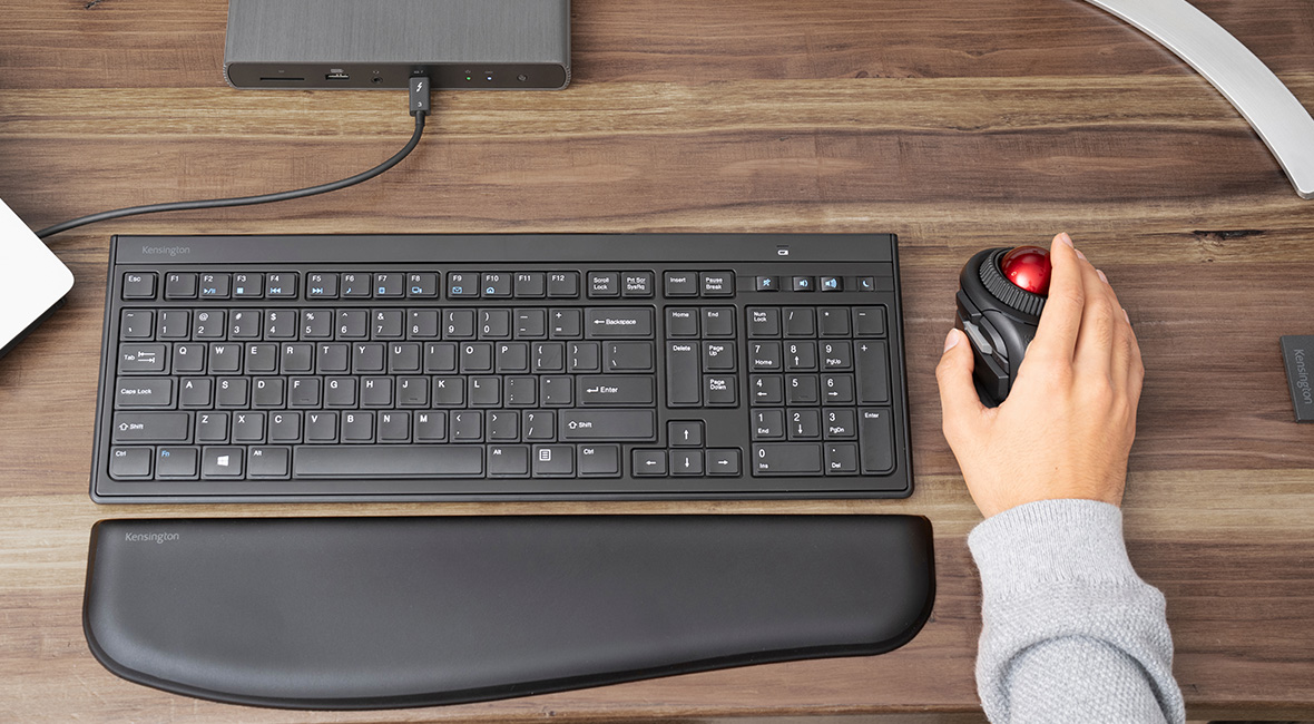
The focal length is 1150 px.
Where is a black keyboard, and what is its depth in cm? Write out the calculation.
Pixel: (504, 372)
Opposite edges: (104, 372), (899, 365)
Size in pixels = √((899 - 104)² + (372 - 365)²) = 795 px
Physical size ≈ 45.3 cm
Distance from the camera = focal length × physical size / size in pixels = 1150 × 45.3 / 795 = 65.5 cm
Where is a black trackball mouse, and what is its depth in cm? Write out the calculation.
Pixel: (1001, 313)
Opposite edges: (987, 407), (1012, 248)
Size in pixels = √((1012 - 987)² + (407 - 248)²) = 161 px
Physical size ≈ 8.9 cm
Distance from the camera = focal length × physical size / size in pixels = 1150 × 8.9 / 161 = 63.6 cm
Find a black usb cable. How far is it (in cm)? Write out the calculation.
Pixel: (271, 197)
Opposite edges: (39, 236), (423, 129)
Size in pixels = √((423 - 39)² + (236 - 129)²) = 399 px
Physical size ≈ 24.5 cm
Distance from the camera = focal length × physical size / size in pixels = 1150 × 24.5 / 399 = 70.6 cm
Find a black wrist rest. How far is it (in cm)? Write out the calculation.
Pixel: (490, 600)
Opposite edges: (82, 614), (931, 581)
Size in pixels = √((931 - 82)² + (614 - 581)²) = 850 px
Physical size ≈ 45.9 cm
Distance from the camera = focal length × physical size / size in pixels = 1150 × 45.9 / 850 = 62.1 cm
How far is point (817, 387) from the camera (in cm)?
65.6
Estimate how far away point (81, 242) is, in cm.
68.6
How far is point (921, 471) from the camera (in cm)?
65.7
